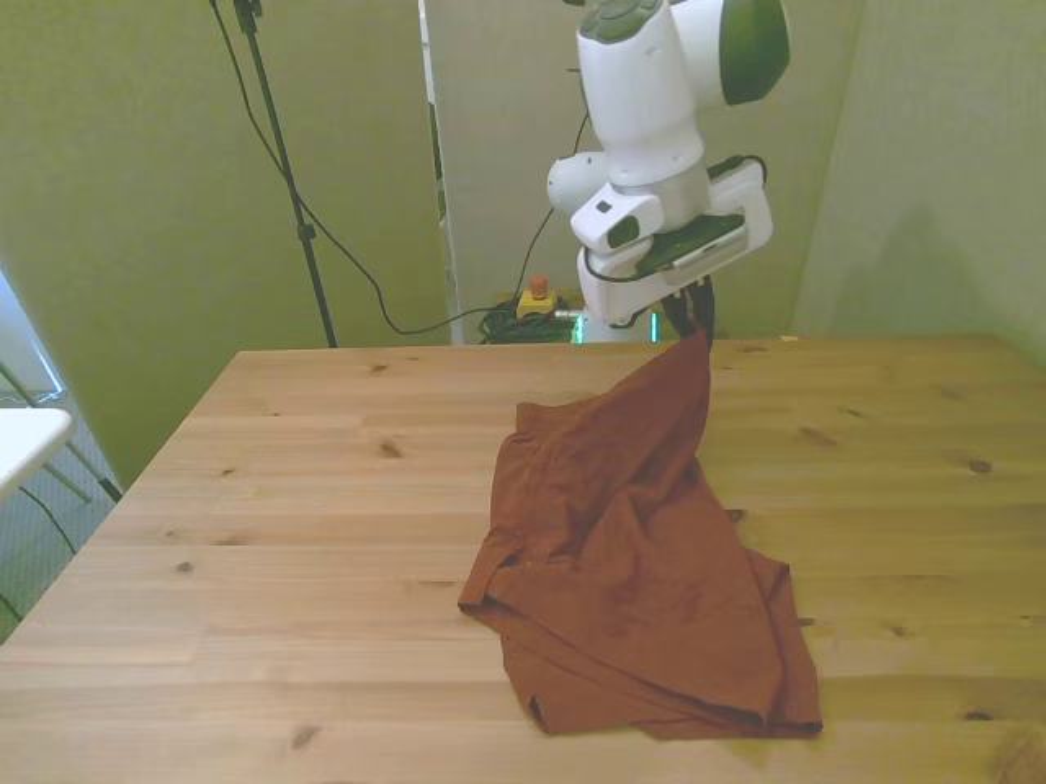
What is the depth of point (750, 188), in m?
0.608
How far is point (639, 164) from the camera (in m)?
0.548
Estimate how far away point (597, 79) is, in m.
0.515
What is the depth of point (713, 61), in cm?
55.8
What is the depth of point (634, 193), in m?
0.565
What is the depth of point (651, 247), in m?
0.605
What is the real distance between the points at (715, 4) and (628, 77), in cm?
13.1
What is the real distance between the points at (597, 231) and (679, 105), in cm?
12.0
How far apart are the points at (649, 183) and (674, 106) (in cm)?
6.3
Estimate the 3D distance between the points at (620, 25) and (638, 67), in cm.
3.4
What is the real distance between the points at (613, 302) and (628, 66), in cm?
20.7
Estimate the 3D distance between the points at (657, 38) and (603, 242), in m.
0.162
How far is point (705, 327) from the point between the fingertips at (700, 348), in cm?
3.4
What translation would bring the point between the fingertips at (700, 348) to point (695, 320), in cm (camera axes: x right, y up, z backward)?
-1.5, 2.7, 3.5
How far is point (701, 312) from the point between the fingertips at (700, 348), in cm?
5.2
